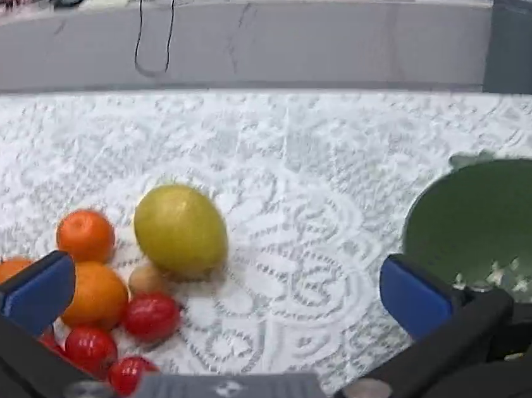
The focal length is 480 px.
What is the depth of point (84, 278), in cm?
27.4
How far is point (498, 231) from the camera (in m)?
0.280
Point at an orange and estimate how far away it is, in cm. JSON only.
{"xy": [100, 293], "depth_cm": 26.9}
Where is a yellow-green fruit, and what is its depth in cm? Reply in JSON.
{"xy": [178, 227], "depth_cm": 29.4}
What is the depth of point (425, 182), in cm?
39.9
